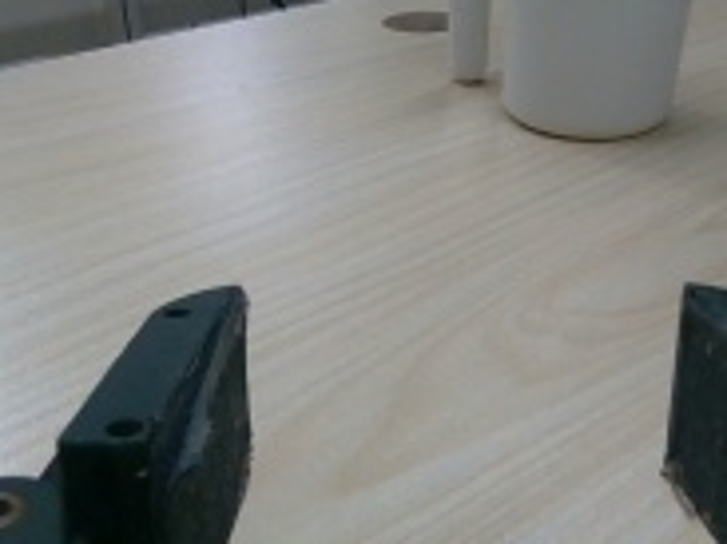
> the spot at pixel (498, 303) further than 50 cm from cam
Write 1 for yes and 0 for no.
0
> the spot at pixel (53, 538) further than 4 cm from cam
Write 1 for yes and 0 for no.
1
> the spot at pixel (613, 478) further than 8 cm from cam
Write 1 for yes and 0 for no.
1
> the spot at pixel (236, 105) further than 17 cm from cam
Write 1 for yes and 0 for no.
1
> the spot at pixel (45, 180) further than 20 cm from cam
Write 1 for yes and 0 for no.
1
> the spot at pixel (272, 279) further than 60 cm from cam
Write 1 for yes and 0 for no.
0
